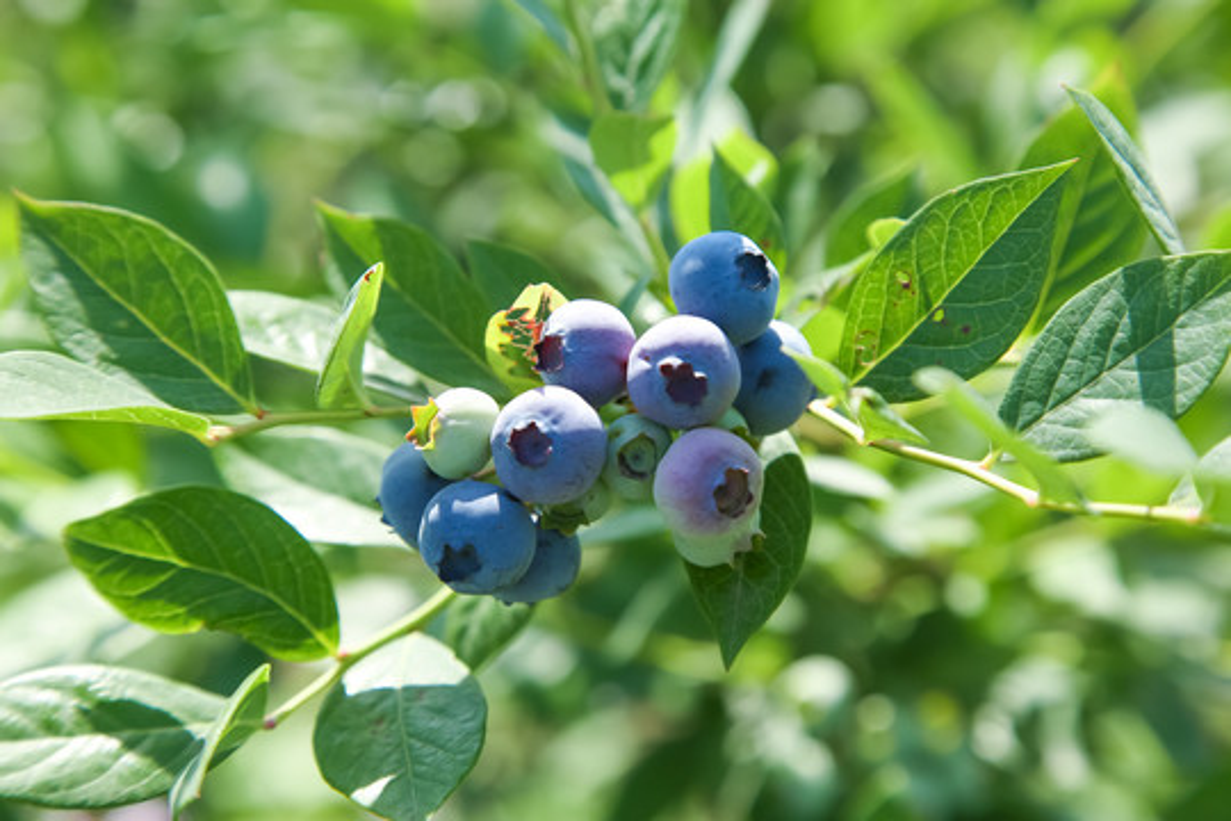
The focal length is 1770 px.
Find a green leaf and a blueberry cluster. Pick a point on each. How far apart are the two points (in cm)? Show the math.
Green leaf: at (210, 571), depth ≈ 25.3 cm
Blueberry cluster: at (607, 432), depth ≈ 23.3 cm
Offset in the image plane ≈ 6.0 cm
Depth offset = 25.3 - 23.3 = 2.0 cm
Distance = sqrt(offset in the image plane^2 + depth offset^2) = sqrt(6.0^2 + 2.0^2) = 6.3 cm
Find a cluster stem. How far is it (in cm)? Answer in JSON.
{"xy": [1001, 482], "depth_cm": 23.4}
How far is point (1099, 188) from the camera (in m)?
0.276
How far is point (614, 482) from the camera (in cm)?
23.2
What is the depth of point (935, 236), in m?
0.235
